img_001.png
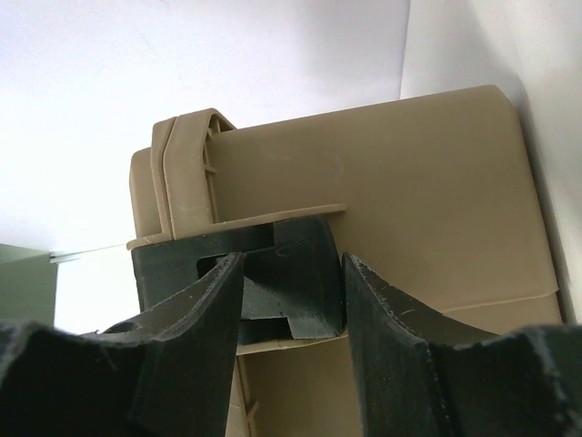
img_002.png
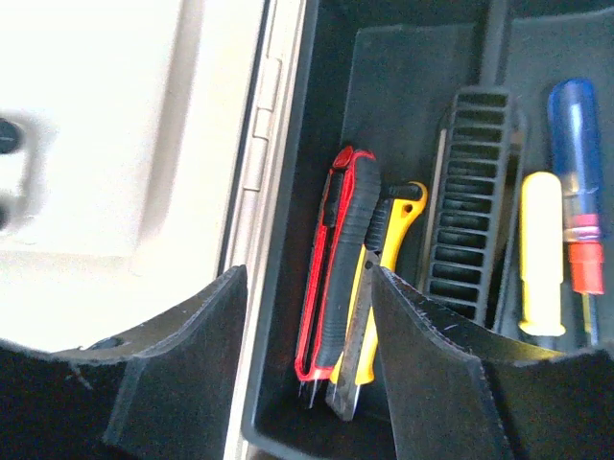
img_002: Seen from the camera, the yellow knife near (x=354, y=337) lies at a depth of 220 mm.
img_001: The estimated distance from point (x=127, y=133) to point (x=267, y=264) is 454 mm.
